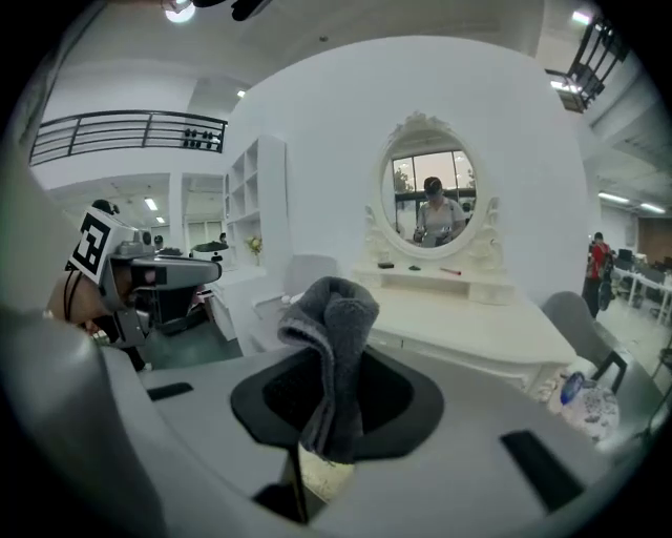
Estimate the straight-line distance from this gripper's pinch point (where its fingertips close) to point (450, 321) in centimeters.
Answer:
47.6

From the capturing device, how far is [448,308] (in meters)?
0.483

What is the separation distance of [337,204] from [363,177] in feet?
0.776

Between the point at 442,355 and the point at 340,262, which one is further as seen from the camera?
the point at 340,262

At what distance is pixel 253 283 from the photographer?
3.678 ft

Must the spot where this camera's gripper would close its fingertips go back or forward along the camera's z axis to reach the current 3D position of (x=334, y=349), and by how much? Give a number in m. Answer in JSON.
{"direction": "back", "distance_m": 0.019}

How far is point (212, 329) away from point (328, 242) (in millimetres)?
1906

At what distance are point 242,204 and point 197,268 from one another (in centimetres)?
186.3

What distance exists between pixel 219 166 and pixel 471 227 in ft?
12.857

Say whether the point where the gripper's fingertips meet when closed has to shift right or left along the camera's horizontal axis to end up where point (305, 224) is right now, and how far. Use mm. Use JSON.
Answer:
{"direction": "left", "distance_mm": 263}

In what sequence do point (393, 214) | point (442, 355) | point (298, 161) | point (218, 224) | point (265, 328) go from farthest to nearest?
point (218, 224), point (298, 161), point (265, 328), point (393, 214), point (442, 355)

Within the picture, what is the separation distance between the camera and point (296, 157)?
1144 mm

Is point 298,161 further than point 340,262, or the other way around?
point 298,161

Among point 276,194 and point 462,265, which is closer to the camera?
point 462,265

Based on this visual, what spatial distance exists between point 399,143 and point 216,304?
200.1 centimetres

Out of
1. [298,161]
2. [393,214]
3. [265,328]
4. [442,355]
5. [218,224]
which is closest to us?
[442,355]

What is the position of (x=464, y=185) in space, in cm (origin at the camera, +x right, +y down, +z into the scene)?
(54.3, -34.8, 54.2)

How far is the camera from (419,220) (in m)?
0.702

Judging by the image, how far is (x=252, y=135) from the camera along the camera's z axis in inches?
61.79

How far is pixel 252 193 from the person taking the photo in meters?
1.304

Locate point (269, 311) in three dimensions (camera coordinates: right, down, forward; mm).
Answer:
(-566, 371, 1185)

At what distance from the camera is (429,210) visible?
66.6 cm

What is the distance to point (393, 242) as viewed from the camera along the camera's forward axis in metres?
0.752

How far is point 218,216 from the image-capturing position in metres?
3.186

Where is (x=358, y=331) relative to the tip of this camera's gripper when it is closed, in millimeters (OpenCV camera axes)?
(18, -15, -19)

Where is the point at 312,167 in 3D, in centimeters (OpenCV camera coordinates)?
(-20.3, -72.2, 105.5)

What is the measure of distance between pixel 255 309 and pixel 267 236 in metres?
0.573
